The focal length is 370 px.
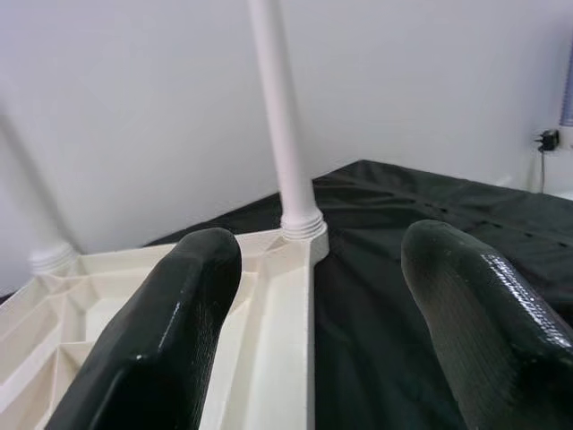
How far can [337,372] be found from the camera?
0.267 metres

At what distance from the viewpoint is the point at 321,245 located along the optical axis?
0.422 meters

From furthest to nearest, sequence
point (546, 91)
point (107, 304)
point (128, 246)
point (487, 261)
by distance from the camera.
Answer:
point (546, 91) → point (128, 246) → point (107, 304) → point (487, 261)

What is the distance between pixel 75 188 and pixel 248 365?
33.0 centimetres

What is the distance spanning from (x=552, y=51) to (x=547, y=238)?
2.136ft

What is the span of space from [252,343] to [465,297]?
0.250m

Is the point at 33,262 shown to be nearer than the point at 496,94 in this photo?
Yes

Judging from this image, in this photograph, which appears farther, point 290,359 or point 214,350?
point 290,359

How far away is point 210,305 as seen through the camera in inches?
2.88

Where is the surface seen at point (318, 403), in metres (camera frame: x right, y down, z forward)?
(0.020, 0.130, 0.246)

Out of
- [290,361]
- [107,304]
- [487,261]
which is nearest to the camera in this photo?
[487,261]

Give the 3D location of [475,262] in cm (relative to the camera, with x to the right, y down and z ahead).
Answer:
(3.7, 1.0, 7.2)

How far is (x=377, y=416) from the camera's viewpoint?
0.231 m

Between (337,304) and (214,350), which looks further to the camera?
(337,304)

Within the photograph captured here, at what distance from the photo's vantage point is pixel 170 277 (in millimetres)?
70

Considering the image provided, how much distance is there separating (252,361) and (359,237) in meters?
0.226

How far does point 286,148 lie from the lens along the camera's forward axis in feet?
1.338

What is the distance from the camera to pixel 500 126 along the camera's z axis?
2.921 feet

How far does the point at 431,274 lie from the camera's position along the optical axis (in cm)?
8.5

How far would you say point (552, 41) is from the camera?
2.665 ft

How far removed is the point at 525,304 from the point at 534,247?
1.273 feet

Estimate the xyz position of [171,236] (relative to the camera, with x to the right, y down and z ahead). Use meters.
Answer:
(-0.165, 0.037, 0.523)

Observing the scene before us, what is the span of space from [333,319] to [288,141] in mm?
195
